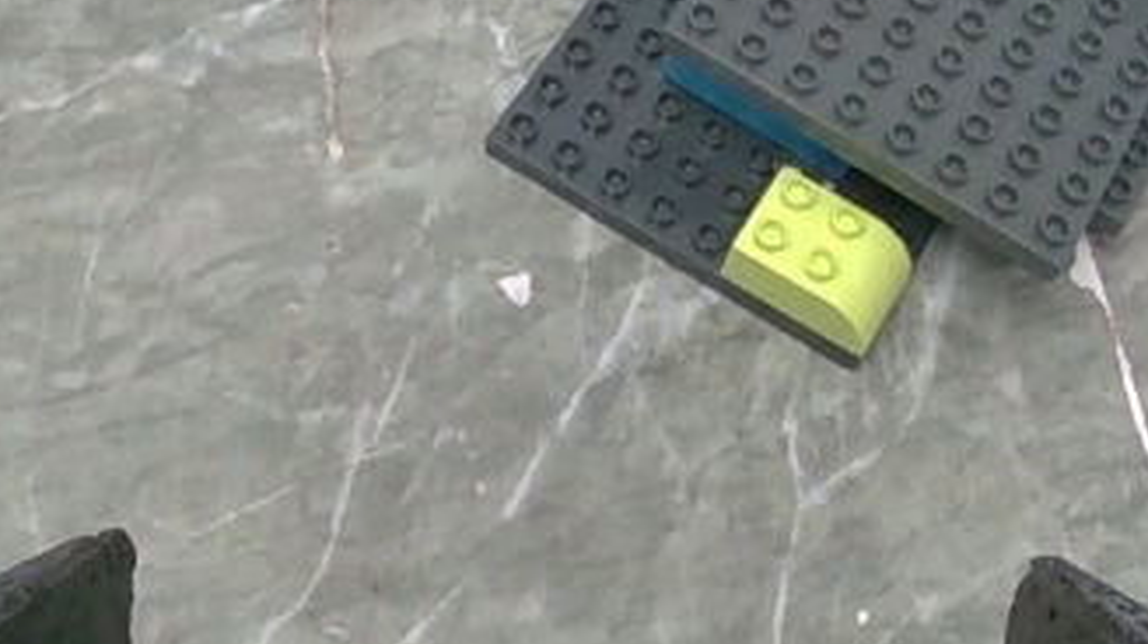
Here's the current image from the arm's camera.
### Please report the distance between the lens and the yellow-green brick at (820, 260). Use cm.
42.4

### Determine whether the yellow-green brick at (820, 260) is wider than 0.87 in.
Yes

